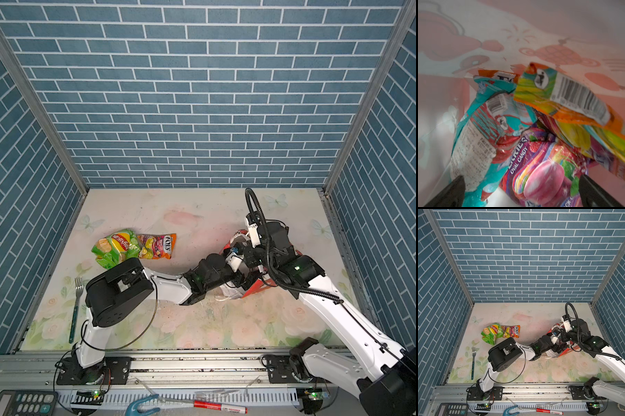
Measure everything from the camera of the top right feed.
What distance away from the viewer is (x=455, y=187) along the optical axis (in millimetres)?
76

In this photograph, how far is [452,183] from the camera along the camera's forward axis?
7.8 centimetres

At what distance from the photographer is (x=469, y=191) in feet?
0.343

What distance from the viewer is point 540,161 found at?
13.2 cm

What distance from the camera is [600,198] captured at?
0.064 meters

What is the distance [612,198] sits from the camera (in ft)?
0.206

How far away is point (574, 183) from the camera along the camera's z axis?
0.397 ft
